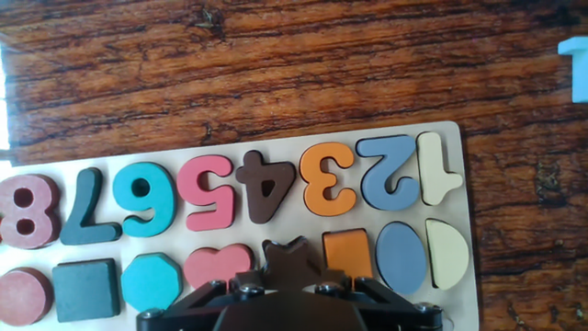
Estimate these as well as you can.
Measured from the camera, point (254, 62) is 27 cm away.
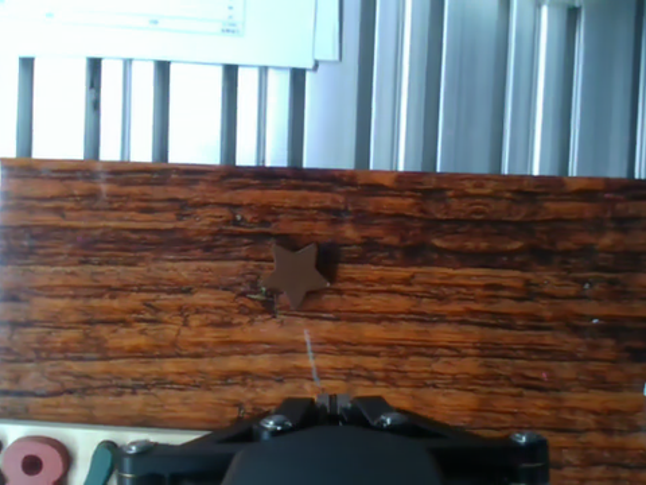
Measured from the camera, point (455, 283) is 36 cm away.
